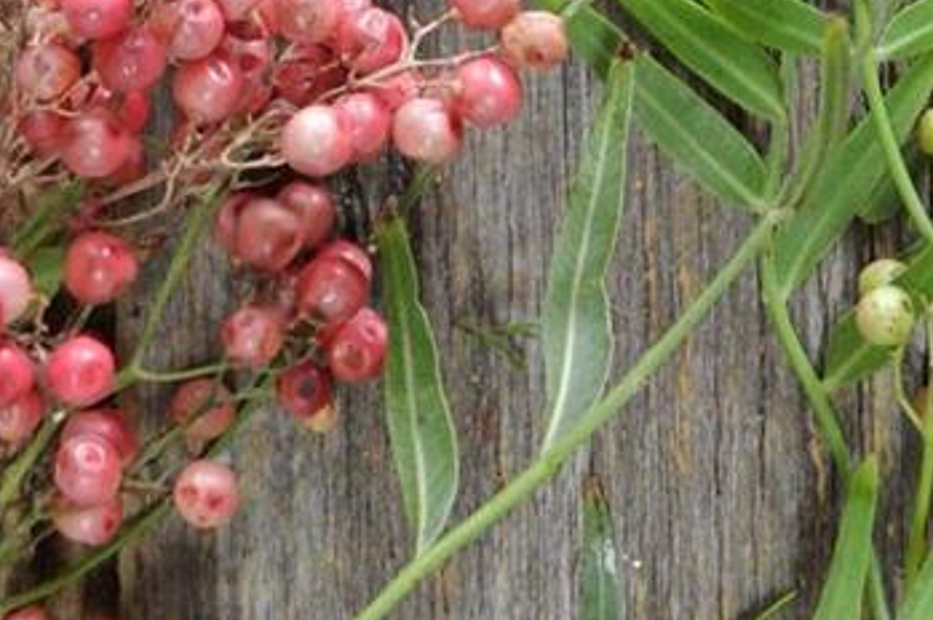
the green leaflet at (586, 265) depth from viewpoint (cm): 29
